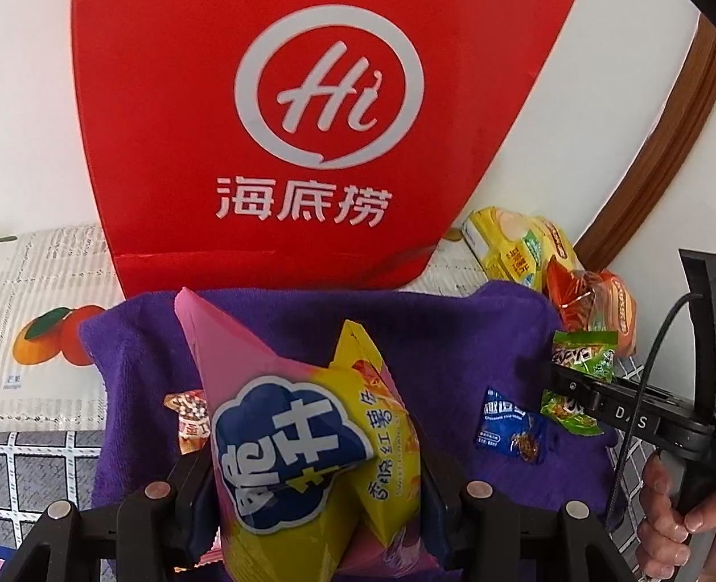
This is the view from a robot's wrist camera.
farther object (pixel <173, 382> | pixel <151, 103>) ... pixel <173, 382>
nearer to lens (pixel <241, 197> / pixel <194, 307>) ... pixel <194, 307>
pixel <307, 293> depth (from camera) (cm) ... 21.1
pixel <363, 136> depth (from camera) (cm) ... 16.0
